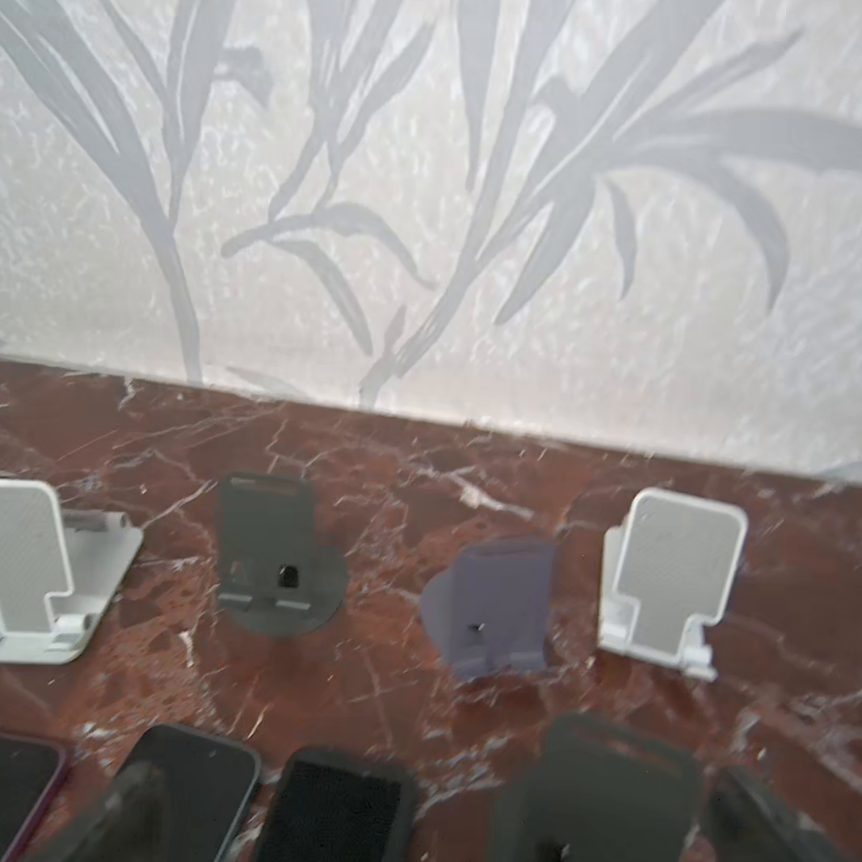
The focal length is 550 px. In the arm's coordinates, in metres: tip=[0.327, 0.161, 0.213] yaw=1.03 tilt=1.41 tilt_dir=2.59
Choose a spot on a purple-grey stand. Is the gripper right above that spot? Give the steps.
Purple-grey stand: pixel (484, 603)
Going straight down, the gripper lands: below the image
Offset right in the image: about 0.041 m
Offset up in the image: about 0.171 m
Image right, in the arm's axes = (cos(yaw), sin(yaw)) = (cos(1.03), sin(1.03)) = (0.515, 0.857)
Image up, in the arm's axes = (-sin(yaw), cos(yaw)) = (-0.857, 0.515)
Move = offset right * image right + offset up * image up = 0.041 * (0.515, 0.857) + 0.171 * (-0.857, 0.515) = (-0.125, 0.123) m
Goal = tip + move = (0.327, 0.161) + (-0.125, 0.123) = (0.202, 0.284) m
Distance to move = sqrt((-0.125)^2 + 0.123^2) = 0.175 m
Lined up (within 0.02 m)? 0.175 >= 0.02, so no
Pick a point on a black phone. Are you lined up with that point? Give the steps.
Black phone: pixel (209, 768)
Going straight down, the gripper lands: below the image
Offset right in the image: about -0.106 m
Offset up in the image: about 0.103 m
Image right, in the arm's axes = (cos(yaw), sin(yaw)) = (cos(1.03), sin(1.03)) = (0.515, 0.857)
Image up, in the arm's axes = (-sin(yaw), cos(yaw)) = (-0.857, 0.515)
Move = offset right * image right + offset up * image up = -0.106 * (0.515, 0.857) + 0.103 * (-0.857, 0.515) = (-0.143, -0.038) m
Goal = tip + move = (0.327, 0.161) + (-0.143, -0.038) = (0.184, 0.123) m
Distance to move = sqrt((-0.143)^2 + (-0.038)^2) = 0.148 m
Lined up (within 0.02 m)? 0.148 >= 0.02, so no
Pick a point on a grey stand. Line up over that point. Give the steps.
Grey stand: pixel (279, 573)
Going straight down, the gripper lands: below the image
Offset right in the image: about -0.084 m
Offset up in the image: about 0.197 m
Image right, in the arm's axes = (cos(yaw), sin(yaw)) = (cos(1.03), sin(1.03)) = (0.515, 0.857)
Image up, in the arm's axes = (-sin(yaw), cos(yaw)) = (-0.857, 0.515)
Move = offset right * image right + offset up * image up = -0.084 * (0.515, 0.857) + 0.197 * (-0.857, 0.515) = (-0.212, 0.029) m
Goal = tip + move = (0.327, 0.161) + (-0.212, 0.029) = (0.115, 0.190) m
Distance to move = sqrt((-0.212)^2 + 0.029^2) = 0.214 m
Lined up before the move (within 0.02 m)? 0.214 >= 0.02, so no
